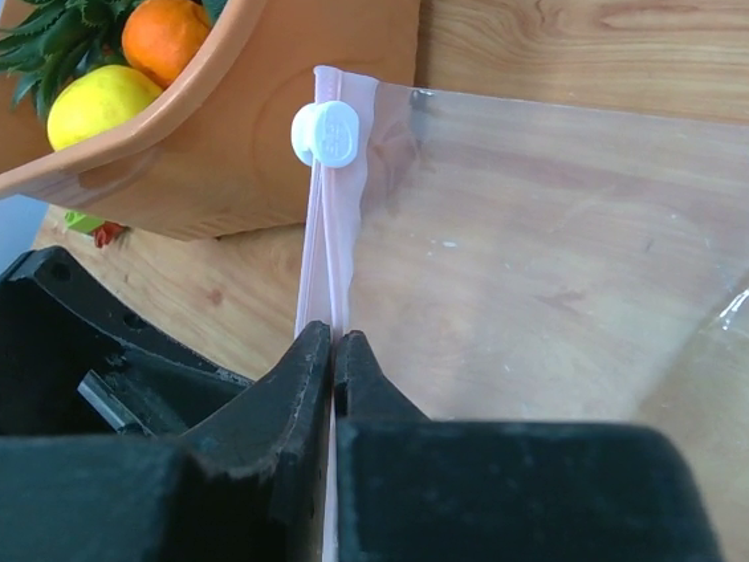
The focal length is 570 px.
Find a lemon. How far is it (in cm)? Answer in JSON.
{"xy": [113, 93], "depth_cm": 34.0}
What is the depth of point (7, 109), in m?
0.382
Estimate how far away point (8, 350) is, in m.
0.198
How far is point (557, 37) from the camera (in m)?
0.326
